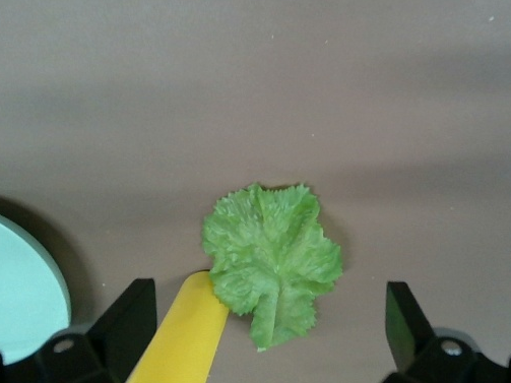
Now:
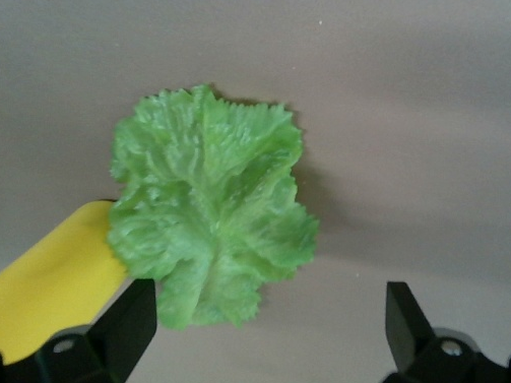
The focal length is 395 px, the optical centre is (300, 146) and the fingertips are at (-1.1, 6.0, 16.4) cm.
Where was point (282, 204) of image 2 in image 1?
[316, 241]
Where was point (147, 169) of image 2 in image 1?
[228, 242]
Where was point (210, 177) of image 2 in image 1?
[270, 236]
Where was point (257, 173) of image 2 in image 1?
[296, 227]
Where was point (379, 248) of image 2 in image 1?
[382, 256]
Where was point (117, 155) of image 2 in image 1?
[208, 239]
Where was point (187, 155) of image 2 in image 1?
[252, 227]
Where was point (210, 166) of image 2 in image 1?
[269, 229]
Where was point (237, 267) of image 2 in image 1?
[296, 291]
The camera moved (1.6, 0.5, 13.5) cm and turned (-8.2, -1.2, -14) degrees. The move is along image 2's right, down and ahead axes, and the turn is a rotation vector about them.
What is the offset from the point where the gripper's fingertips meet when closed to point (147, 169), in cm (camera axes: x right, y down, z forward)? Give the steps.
Match in image 1: (228, 242)
Lens distortion: small
Without the rotation = (228, 242) rotated by (8.2, 1.2, 14) degrees = (224, 165)
Parallax in x = 224 - 147 = 77 px
Pixels from centre = 224 - 300 = -76 px
Depth = (focal length * move right - pixels from centre * move ahead) / parallax = (395 * 1.6 - (-76) * 13.5) / 77 = (632 - (-1026)) / 77 = 1658 / 77 = 21.5 cm
Right of the camera = (x - centre x) * depth / focal length = (147 - 300) * 21.5 / 395 = -8.3 cm
Down from the camera = (y - centre y) * depth / focal length = (169 - 146) * 21.5 / 395 = 1.3 cm
From the fingertips = (right, down, depth) - fingertips = (-8.3, 1.3, 21.5) - (-1.1, 6.0, 16.4) = (-7.2, -4.7, 5.1) cm
If I closed now, would that point be between the fingertips? no
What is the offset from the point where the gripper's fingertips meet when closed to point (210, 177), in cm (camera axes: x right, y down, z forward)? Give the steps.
Match in image 1: (270, 236)
Lens distortion: small
Without the rotation = (270, 236) rotated by (8.2, 1.2, 14) degrees = (265, 170)
Parallax in x = 265 - 210 = 55 px
Pixels from centre = 265 - 300 = -35 px
Depth = (focal length * move right - pixels from centre * move ahead) / parallax = (395 * 1.6 - (-35) * 13.5) / 55 = (632 - (-472.5)) / 55 = 1104.5 / 55 = 20.1 cm
Right of the camera = (x - centre x) * depth / focal length = (210 - 300) * 20.1 / 395 = -4.6 cm
Down from the camera = (y - centre y) * depth / focal length = (177 - 146) * 20.1 / 395 = 1.6 cm
From the fingertips = (right, down, depth) - fingertips = (-4.6, 1.6, 20.1) - (-1.1, 6.0, 16.4) = (-3.5, -4.4, 3.7) cm
If I closed now, would that point be between the fingertips? no
